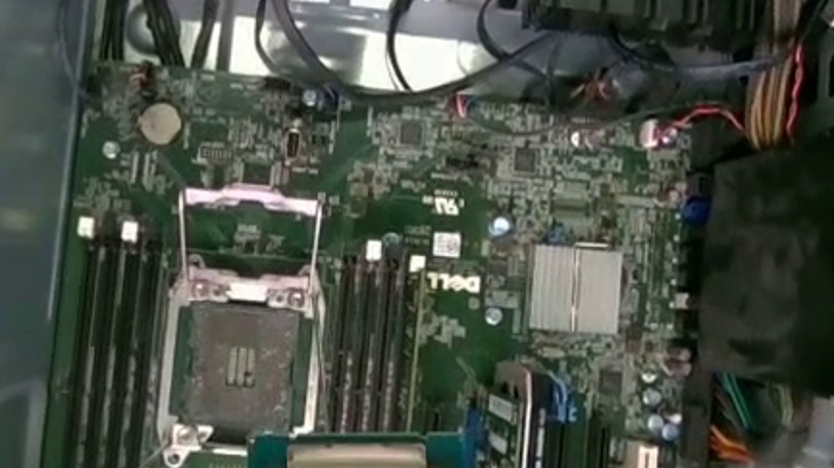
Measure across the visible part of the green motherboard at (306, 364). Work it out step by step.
True size ≈ 30.7 cm
Opposite edges: (58, 341), (679, 399)
Size in pixels = √((679 − 58)² + (399 − 341)²) = 624 px
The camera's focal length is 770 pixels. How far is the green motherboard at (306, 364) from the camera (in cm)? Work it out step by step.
Distance from the camera = focal length × true size ÷ size in pixels = 770 × 30.7 ÷ 624 = 37.9 cm
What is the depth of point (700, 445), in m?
0.359
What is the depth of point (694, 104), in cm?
36.4
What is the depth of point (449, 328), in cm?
37.6
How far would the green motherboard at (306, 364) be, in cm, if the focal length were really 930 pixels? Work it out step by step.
Distance from the camera = focal length × true size ÷ size in pixels = 930 × 30.7 ÷ 624 = 45.8 cm
